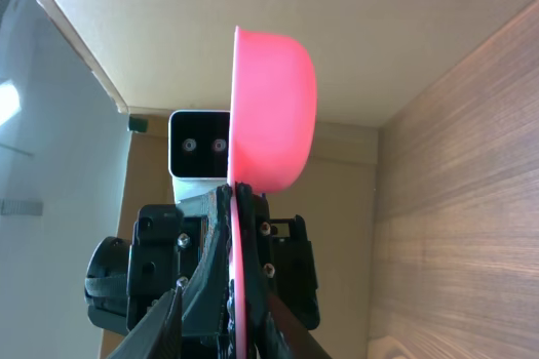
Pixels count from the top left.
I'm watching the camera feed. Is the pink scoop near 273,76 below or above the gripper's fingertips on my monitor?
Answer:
above
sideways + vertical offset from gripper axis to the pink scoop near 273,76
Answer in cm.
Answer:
right by 1.9 cm, up by 5.6 cm
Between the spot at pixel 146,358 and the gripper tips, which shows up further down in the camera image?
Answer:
the spot at pixel 146,358
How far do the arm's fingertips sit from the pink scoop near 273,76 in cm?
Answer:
about 8.3 cm
